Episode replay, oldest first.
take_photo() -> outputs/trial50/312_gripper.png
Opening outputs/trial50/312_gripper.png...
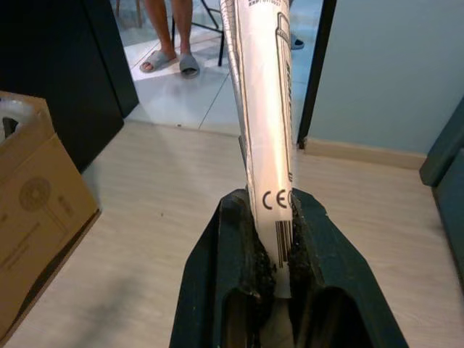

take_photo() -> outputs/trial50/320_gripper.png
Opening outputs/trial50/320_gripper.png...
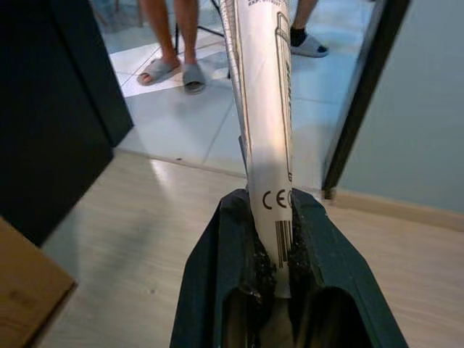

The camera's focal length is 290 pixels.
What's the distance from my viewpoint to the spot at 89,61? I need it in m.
0.891 m.

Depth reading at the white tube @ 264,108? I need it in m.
0.065 m.

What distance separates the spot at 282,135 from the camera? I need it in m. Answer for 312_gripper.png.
0.071 m.

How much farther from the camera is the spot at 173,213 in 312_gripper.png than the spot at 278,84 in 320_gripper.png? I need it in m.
0.900 m.

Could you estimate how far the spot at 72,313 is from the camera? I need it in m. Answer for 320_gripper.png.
0.759 m.

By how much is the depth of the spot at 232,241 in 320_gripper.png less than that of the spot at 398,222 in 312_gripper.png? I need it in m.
0.833 m.

